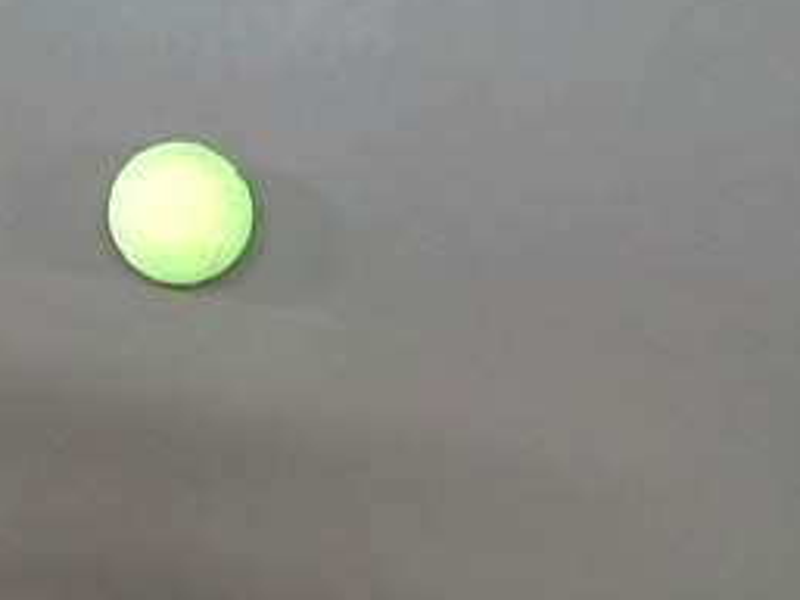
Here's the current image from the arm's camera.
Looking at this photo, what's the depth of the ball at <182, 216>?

It's about 54.7 centimeters away.

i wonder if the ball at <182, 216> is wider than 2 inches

yes

